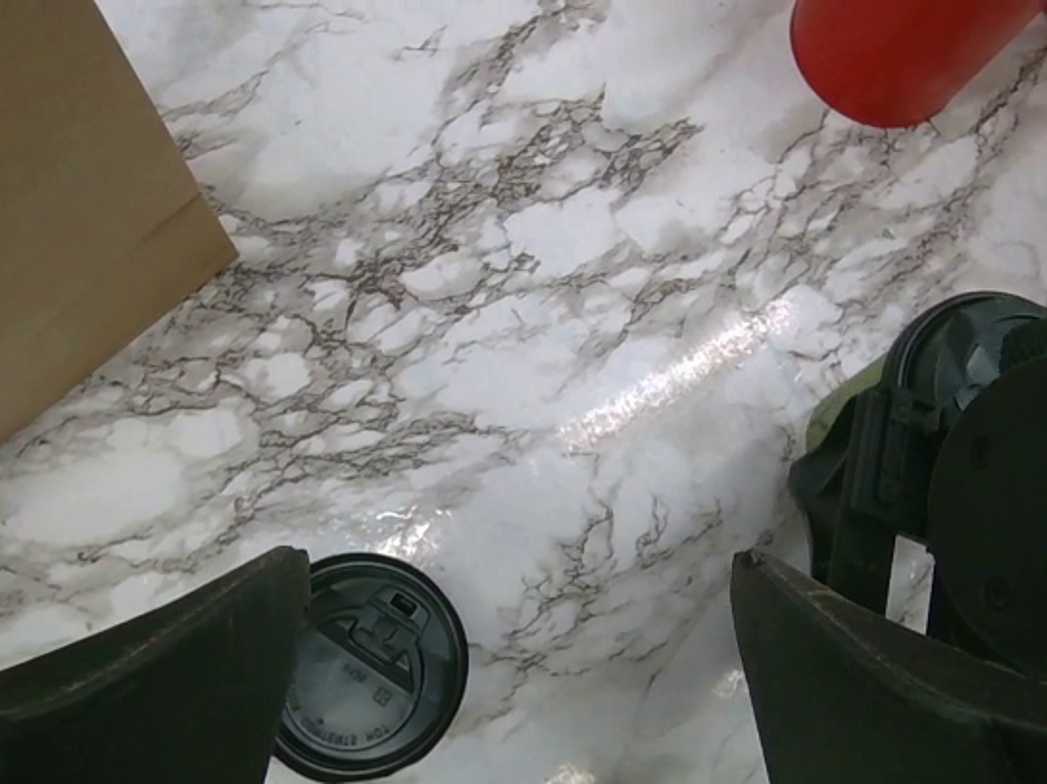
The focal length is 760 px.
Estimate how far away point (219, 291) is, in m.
0.36
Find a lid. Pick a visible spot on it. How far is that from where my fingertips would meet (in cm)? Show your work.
Where the fingertips would meet: at (516, 565), depth ≈ 14.9 cm
Lid: at (379, 681), depth ≈ 31.8 cm
Ahead = object depth - fingertip depth = 31.8 - 14.9 = 16.9 cm
Right of the fingertips ≈ -6.5 cm
Down from the fingertips ≈ 7.1 cm
Distance = √(ahead² + right² + down²) = √(16.9² + (-6.5)² + 7.1²) = 19.4 cm
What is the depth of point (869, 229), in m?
0.41
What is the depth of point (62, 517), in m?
0.34
